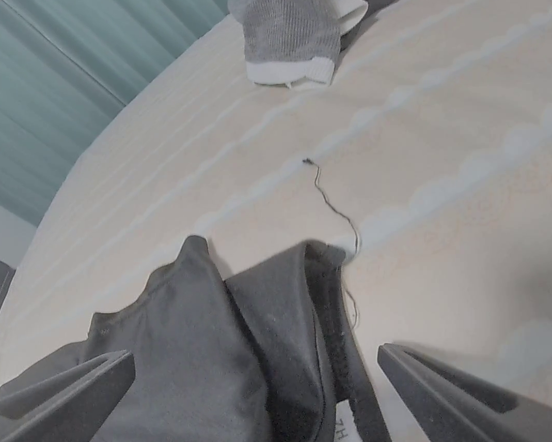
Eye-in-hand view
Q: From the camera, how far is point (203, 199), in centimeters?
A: 23.1 centimeters
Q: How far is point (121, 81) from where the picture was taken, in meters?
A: 1.302 meters
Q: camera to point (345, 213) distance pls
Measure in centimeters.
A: 14.4 centimeters
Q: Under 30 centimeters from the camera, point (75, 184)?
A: no
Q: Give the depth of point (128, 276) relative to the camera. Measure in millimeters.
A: 238 millimeters
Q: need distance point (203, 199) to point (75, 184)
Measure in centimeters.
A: 93.4 centimeters
